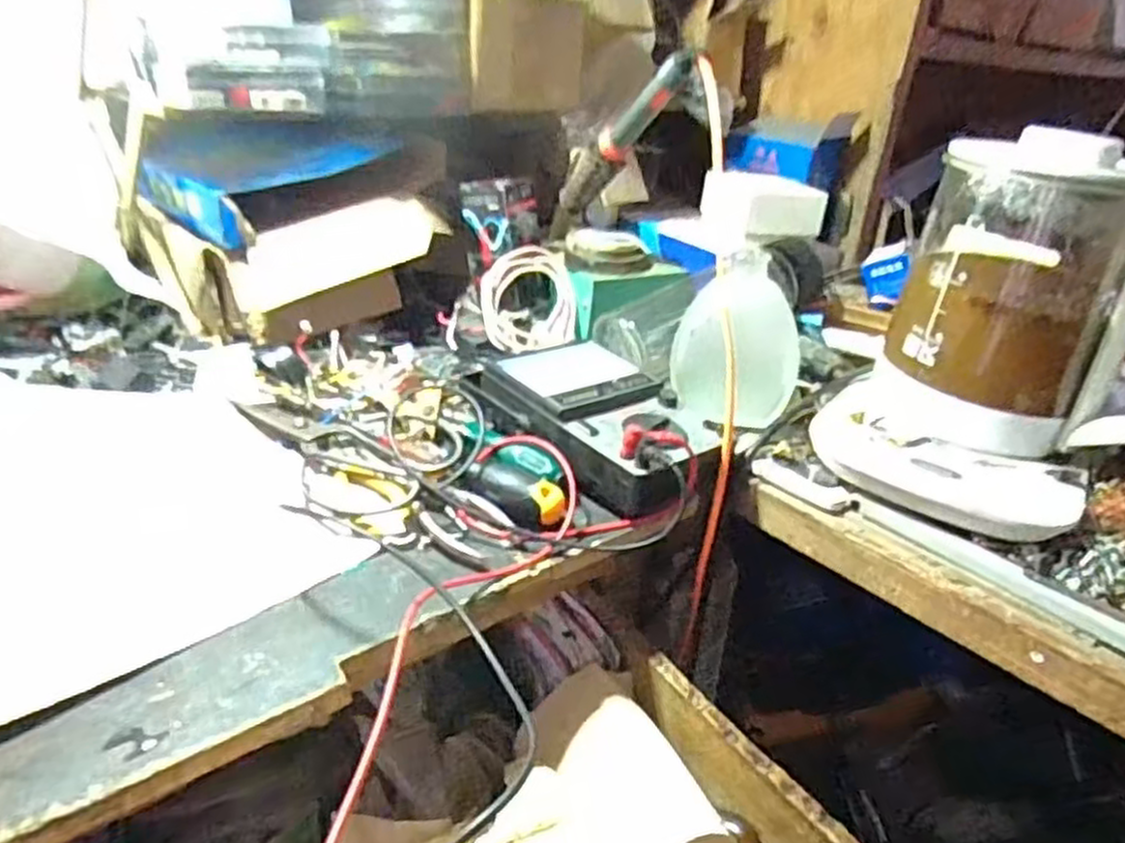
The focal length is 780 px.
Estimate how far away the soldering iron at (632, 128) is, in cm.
66.2
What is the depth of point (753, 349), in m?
0.554
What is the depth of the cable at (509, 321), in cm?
71.1
